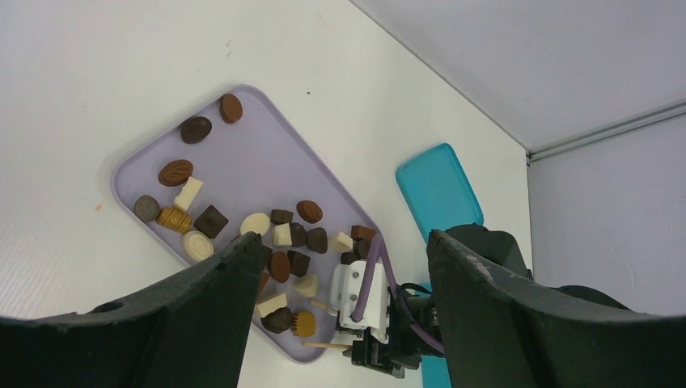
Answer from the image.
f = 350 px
[request] the depth at the spot at [98, 42]?
[reply] About 35.9 cm.
[request] How long would a straight line from the spot at [246, 317] to the spot at [230, 76] be?
[reply] About 39.2 cm.
[request] I need the actual distance from the spot at [98, 42] to the spot at [285, 273], not the on-screen one.
[reply] About 31.5 cm.
[request] Which of the spot at [246, 317] and the spot at [521, 326] is at the greater distance from the camera?
[reply] The spot at [246, 317].
[request] Where along the depth axis is the spot at [285, 273], counting from the camera?
[reply] About 40.6 cm.
[request] What's the depth of the spot at [230, 76] in this frame?
[reply] About 44.4 cm.
[request] Kindly provide the distance between the spot at [222, 50] and the spot at [521, 326].
[reply] About 47.5 cm.
